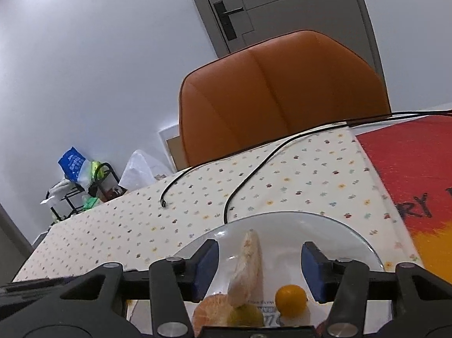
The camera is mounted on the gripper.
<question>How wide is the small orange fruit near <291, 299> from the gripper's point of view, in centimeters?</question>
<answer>Around 2.4 cm across.</answer>
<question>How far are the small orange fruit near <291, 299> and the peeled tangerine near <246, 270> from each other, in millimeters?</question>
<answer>Best guess: 40 mm.</answer>
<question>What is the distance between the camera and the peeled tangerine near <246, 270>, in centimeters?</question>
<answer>20.9 cm or so.</answer>
